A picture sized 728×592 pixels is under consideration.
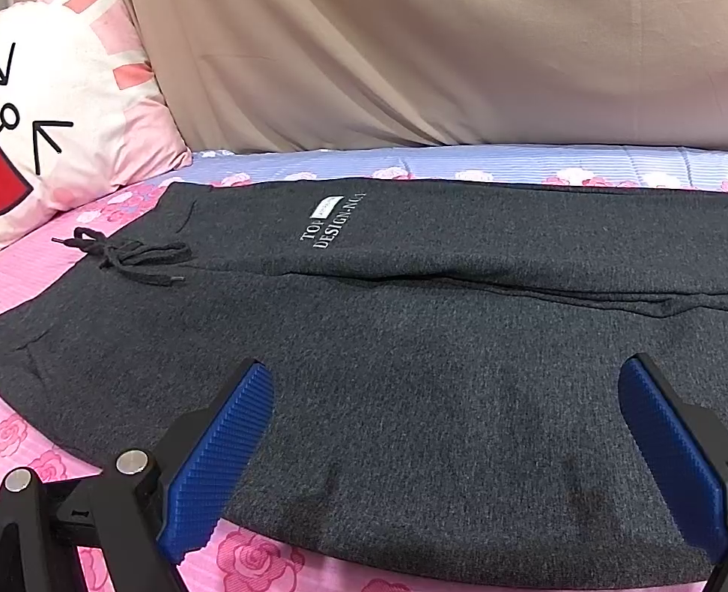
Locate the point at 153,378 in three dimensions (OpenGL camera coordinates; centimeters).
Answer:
(-12.8, -5.2, -25.8)

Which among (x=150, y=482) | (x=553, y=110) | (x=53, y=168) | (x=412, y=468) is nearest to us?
(x=150, y=482)

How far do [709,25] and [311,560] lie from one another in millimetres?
504

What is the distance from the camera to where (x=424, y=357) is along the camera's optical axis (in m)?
0.242

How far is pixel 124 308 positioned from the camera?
1.063 ft

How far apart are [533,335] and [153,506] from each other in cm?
21.3

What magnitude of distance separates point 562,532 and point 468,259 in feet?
0.589

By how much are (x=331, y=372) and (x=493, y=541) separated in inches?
4.87

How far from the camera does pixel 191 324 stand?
0.298 meters

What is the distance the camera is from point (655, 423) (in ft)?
0.276

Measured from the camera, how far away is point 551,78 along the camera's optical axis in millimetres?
399

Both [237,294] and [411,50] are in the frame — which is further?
[411,50]

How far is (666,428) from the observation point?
0.258ft

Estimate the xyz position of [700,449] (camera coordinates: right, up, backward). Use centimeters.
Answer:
(6.1, -3.2, -6.7)

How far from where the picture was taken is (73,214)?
53.7cm

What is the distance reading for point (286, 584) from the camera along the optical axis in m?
0.152

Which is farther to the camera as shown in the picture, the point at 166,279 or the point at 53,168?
the point at 53,168

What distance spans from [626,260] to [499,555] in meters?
0.200

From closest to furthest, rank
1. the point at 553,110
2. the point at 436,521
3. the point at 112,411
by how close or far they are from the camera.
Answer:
the point at 436,521
the point at 112,411
the point at 553,110

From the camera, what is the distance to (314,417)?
0.725 ft

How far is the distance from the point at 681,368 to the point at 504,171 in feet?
0.997

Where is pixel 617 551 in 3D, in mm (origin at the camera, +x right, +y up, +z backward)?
(86, -97, -133)

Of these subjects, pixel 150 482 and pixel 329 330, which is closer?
pixel 150 482
